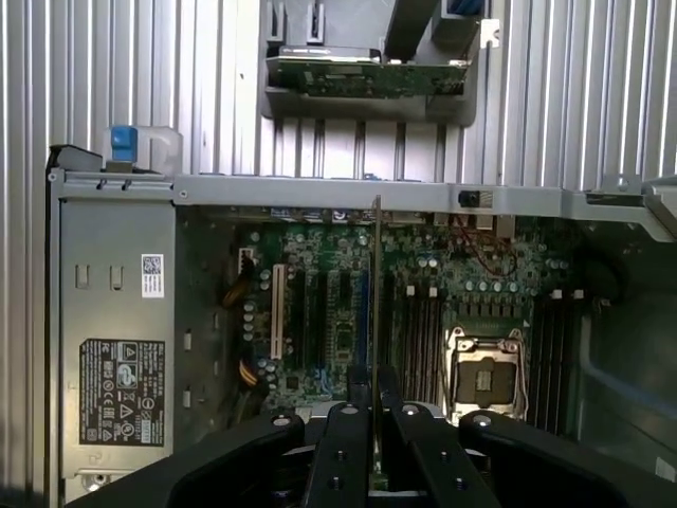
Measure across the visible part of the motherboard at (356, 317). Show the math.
Actual size ≈ 27.4 cm
Endpoints: (241, 317), (532, 317)
Apparent size = 532 − 241 = 291 px
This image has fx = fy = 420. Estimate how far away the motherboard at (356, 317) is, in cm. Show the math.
Depth = focal length × actual size ÷ apparent size = 420 × 27.4 ÷ 291 = 39.5 cm
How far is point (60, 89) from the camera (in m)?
0.395
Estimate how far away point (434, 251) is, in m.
0.390
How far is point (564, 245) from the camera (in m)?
0.392
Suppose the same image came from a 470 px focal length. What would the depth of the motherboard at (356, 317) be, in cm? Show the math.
Depth = focal length × actual size ÷ apparent size = 470 × 27.4 ÷ 291 = 44.3 cm
